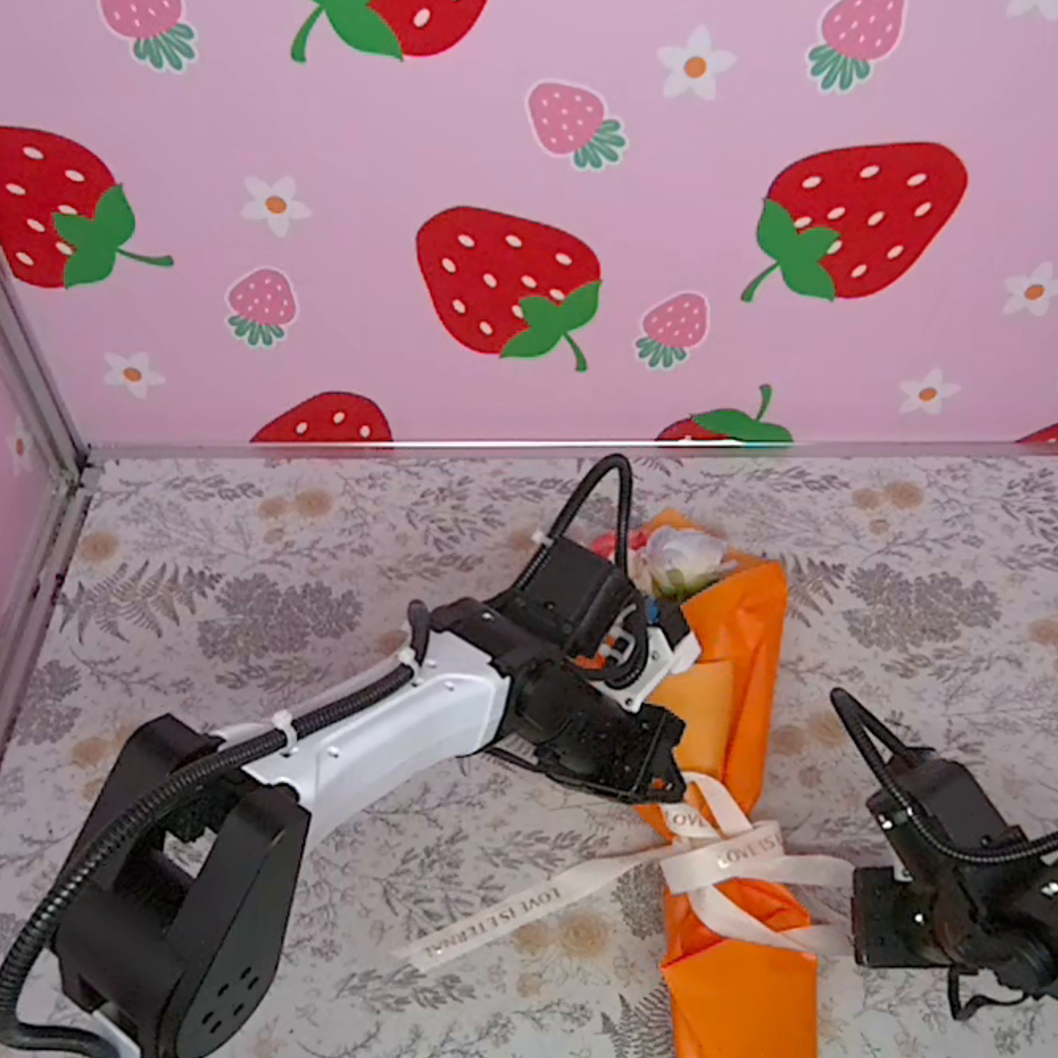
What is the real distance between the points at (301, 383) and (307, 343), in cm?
5.5
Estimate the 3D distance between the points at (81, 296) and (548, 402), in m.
0.471
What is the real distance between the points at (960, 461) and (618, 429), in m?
0.368
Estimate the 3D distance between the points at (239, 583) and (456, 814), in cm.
33.6
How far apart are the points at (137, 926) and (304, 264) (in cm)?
75.6
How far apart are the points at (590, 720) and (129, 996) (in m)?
0.359
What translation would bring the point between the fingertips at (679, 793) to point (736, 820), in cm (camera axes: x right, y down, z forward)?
4.3, 2.0, -0.2
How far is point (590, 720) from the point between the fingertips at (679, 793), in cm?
13.9
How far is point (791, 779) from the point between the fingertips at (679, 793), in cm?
15.5
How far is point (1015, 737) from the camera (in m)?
1.021
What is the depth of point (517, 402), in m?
1.228
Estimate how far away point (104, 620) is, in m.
1.106
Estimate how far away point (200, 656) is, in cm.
107.6
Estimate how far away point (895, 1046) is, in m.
0.853
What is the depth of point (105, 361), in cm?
118.7
